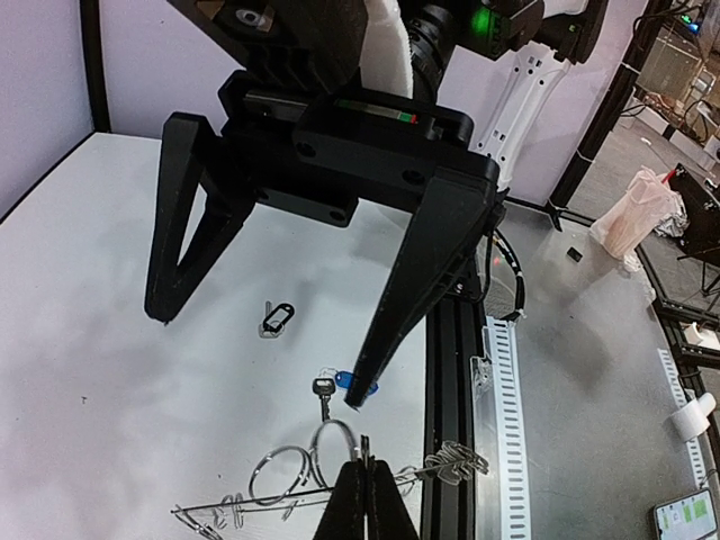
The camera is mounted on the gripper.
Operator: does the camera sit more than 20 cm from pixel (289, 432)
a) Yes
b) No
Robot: a
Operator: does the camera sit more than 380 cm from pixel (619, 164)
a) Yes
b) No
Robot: b
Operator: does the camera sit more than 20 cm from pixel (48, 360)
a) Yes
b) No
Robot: a
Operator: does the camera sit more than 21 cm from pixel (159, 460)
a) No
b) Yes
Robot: b
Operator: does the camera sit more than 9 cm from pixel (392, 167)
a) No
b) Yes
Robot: b
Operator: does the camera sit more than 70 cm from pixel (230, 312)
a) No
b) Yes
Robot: a
